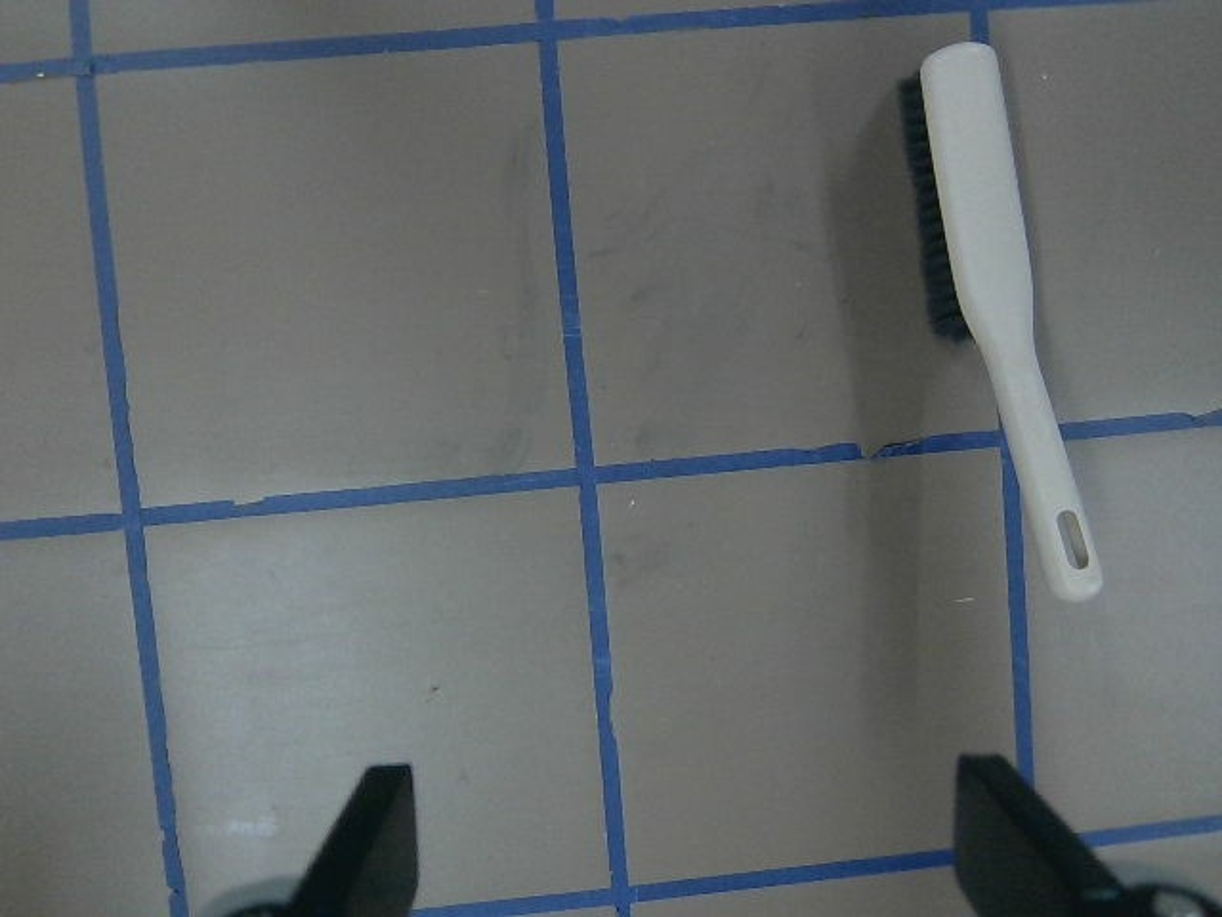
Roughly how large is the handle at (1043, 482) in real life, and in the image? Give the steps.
True size ≈ 12.4 cm
Opposite edges: (1004, 352), (1080, 601)
Apparent size = sqrt((1080 - 1004)^2 + (601 - 352)^2) = 260 px
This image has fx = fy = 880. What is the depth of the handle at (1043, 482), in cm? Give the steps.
Depth = focal length * true size / apparent size = 880 * 12.4 / 260 = 42.0 cm
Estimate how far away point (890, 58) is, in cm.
48.2
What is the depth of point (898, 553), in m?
0.50
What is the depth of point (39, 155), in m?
0.46
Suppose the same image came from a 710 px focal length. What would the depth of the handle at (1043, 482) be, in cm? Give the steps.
Depth = focal length * true size / apparent size = 710 * 12.4 / 260 = 33.9 cm
